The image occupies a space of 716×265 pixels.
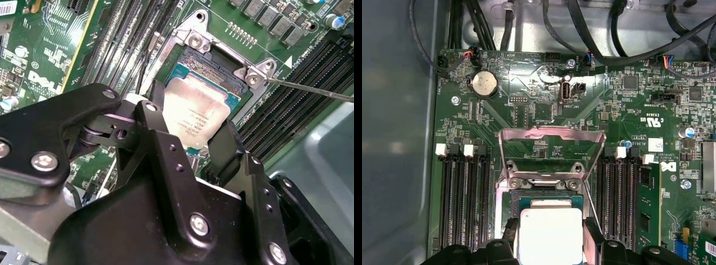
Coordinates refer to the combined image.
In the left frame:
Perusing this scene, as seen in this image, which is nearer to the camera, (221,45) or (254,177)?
(254,177)

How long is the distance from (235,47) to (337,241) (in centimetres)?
11.7

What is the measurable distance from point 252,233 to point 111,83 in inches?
5.27

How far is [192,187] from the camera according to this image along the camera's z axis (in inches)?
2.89

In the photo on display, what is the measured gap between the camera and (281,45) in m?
0.149

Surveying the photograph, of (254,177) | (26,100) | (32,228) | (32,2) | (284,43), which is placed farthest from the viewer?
(26,100)

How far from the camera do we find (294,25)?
5.49 inches

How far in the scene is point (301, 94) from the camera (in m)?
0.164

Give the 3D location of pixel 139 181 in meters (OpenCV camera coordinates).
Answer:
(-0.012, 0.016, 0.075)

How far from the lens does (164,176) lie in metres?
0.072

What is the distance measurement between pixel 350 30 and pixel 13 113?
166 millimetres

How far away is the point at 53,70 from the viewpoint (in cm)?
16.5

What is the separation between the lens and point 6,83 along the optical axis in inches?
6.76

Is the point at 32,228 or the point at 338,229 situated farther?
the point at 338,229

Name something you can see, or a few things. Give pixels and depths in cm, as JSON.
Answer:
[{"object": "cpu", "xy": [198, 114], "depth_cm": 14.6}, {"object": "socket", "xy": [214, 62], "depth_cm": 15.5}]

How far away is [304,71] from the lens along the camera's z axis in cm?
15.5

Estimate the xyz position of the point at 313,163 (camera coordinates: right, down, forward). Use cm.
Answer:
(9.9, 2.2, 17.0)

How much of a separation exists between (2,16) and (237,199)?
140 millimetres
